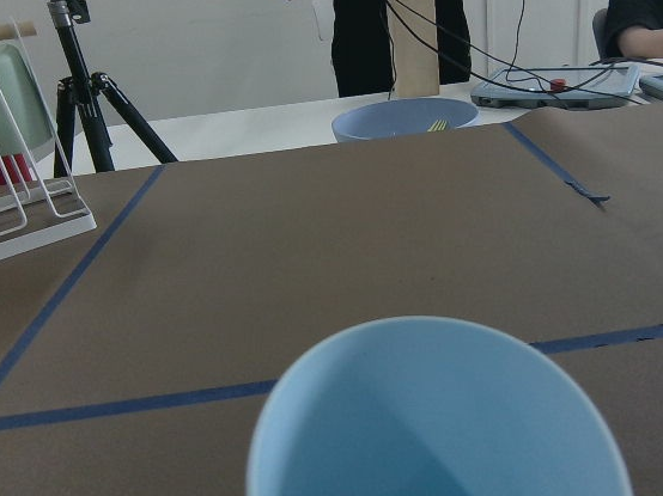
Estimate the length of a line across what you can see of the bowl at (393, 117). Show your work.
True size ≈ 19.7 cm
Edges: (331, 126), (475, 107)
Size in pixels = √((475 − 331)² + (126 − 107)²) = 145 px
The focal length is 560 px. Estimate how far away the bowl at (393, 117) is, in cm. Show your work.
Distance = focal length × true size / size in pixels = 560 × 19.7 / 145 = 76.1 cm
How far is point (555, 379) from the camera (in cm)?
15.5
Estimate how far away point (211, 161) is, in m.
0.627
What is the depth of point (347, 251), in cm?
40.8
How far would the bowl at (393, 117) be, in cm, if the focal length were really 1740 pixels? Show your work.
Distance = focal length × true size / size in pixels = 1740 × 19.7 / 145 = 236.4 cm
